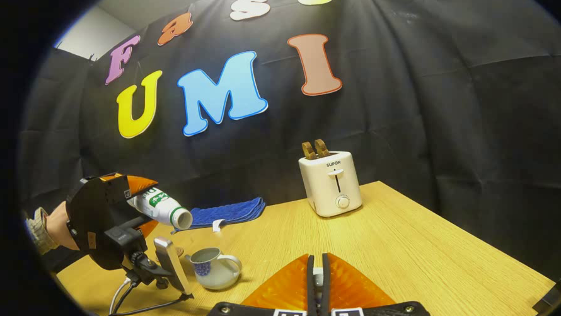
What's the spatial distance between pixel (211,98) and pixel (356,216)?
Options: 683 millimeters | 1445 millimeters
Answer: 683 millimeters
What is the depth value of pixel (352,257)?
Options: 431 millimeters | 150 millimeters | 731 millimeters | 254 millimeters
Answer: 254 millimeters
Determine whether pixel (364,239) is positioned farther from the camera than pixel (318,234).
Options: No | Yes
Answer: No
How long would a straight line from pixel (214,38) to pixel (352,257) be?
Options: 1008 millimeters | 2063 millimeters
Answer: 1008 millimeters
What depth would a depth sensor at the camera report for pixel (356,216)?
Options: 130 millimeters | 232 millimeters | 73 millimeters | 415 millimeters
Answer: 415 millimeters
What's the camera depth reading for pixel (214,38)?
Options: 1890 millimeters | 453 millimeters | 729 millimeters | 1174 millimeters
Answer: 729 millimeters
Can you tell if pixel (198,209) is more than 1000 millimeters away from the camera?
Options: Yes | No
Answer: No
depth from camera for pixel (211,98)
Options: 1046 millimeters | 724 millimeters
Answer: 724 millimeters
